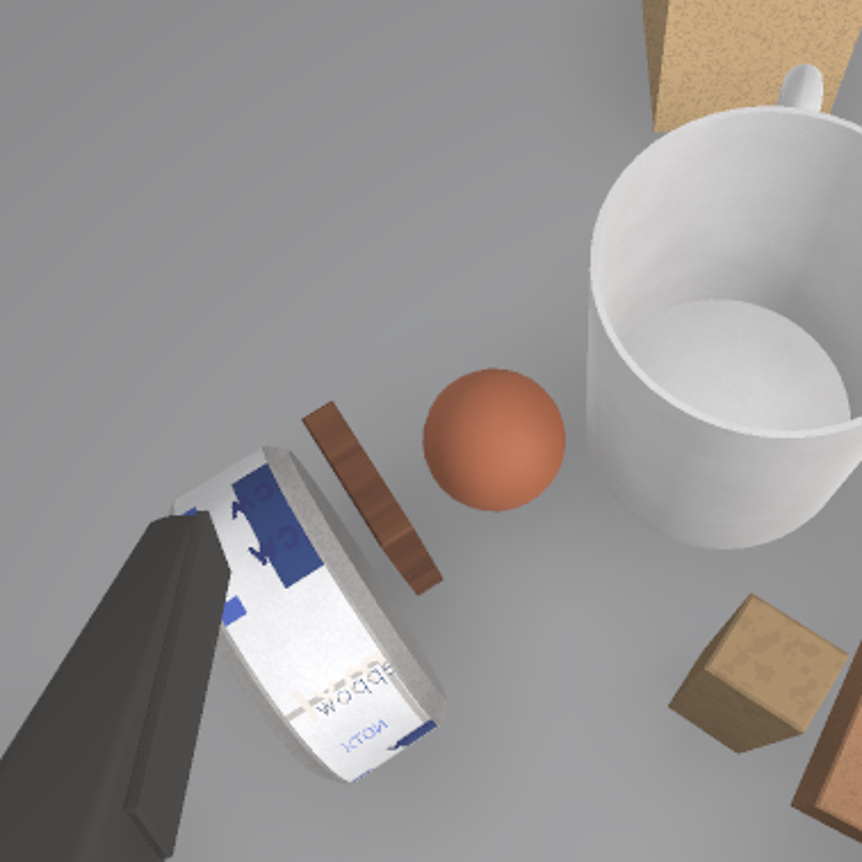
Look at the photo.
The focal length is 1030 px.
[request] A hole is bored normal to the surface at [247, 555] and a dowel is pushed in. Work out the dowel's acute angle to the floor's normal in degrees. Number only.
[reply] 9
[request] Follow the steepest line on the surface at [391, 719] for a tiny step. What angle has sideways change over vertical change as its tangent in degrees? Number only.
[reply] 25
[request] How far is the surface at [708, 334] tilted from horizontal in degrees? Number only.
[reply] 0
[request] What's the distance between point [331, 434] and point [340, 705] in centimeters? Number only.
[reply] 6.9
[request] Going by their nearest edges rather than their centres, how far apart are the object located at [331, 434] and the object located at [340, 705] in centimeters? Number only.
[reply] 0.7
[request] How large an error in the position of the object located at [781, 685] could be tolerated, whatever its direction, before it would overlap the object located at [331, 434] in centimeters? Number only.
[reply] 7.6
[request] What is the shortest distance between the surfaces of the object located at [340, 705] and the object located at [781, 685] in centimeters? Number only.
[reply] 5.9
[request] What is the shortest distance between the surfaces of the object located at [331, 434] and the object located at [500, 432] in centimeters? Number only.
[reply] 1.3
